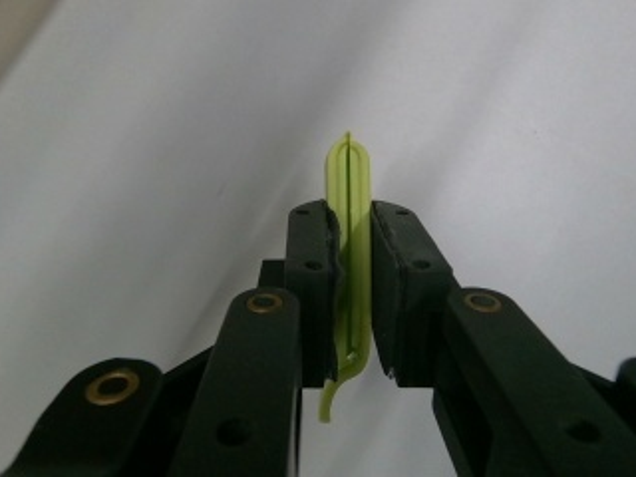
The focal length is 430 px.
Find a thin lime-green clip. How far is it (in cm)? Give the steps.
Pixel: (346, 193)
Edges: (344, 381), (352, 140)
Apparent span = sqrt((352 - 344)**2 + (381 - 140)**2) = 241 px
Real span ~ 5.2 cm
Distance = focal length * real span / apparent span = 430 * 5.2 / 241 = 9.3 cm
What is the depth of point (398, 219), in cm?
9.7
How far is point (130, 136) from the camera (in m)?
0.146
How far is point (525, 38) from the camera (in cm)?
14.7
